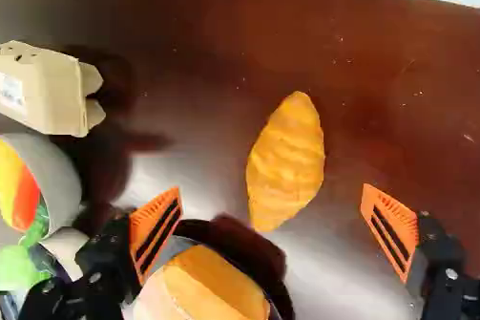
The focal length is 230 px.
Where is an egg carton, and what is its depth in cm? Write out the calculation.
Pixel: (44, 89)
Opposite edges: (32, 128), (52, 50)
Size in the image = √((52 - 32)² + (128 - 50)²) = 81 px
Physical size ≈ 9.2 cm
Distance = focal length × physical size / size in the image = 230 × 9.2 / 81 = 26.1 cm
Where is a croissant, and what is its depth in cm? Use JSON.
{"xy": [286, 160], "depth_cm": 18.6}
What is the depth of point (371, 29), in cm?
17.5
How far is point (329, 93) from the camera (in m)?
0.199
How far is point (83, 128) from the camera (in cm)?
27.7
